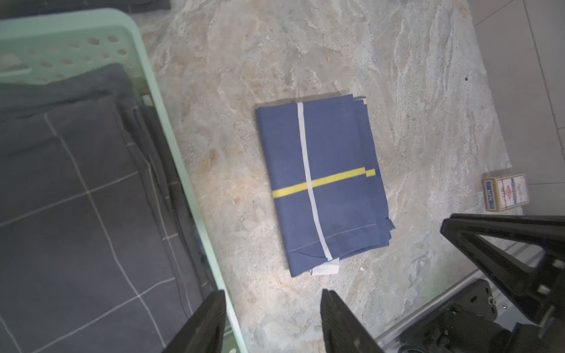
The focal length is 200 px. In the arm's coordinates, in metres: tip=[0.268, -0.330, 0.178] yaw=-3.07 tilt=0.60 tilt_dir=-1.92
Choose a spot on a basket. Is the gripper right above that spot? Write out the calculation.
Basket: pixel (51, 47)
Where the gripper would land: (243, 233)
Error right in the picture ~ -0.155 m
Error up in the picture ~ 0.151 m
Picture right, in the arm's axes = (cos(yaw), sin(yaw)) = (cos(-3.07), sin(-3.07)) = (-0.997, -0.072)
Picture up, in the arm's axes = (-sin(yaw), cos(yaw)) = (0.072, -0.997)
Move = error right * picture right + error up * picture up = -0.155 * (-0.997, -0.072) + 0.151 * (0.072, -0.997) = (0.165, -0.139) m
Goal = tip + move = (0.268, -0.330) + (0.165, -0.139) = (0.433, -0.469) m
Length of the move = sqrt(0.165**2 + (-0.139)**2) = 0.216 m
Lined up (within 0.02 m)? 0.216 >= 0.02, so no
